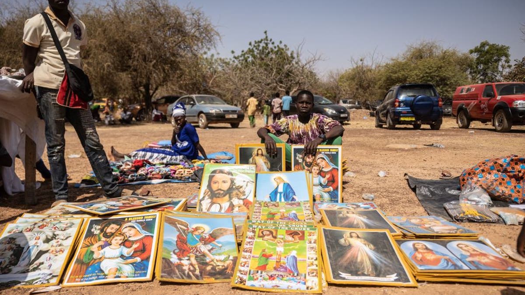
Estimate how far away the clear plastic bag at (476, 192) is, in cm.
350.2
